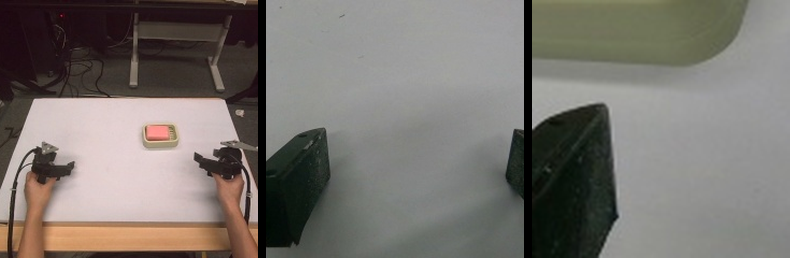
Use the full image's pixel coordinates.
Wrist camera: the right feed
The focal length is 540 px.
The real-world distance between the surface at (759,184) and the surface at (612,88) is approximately 3.0 in.
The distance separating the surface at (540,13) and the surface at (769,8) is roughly 3.5 in.
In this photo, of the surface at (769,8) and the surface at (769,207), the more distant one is the surface at (769,8).
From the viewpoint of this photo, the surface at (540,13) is 8.6 in away.
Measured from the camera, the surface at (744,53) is 8.1 in away.
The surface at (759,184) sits 6.7 in from the camera.
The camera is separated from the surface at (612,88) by 8.6 in.
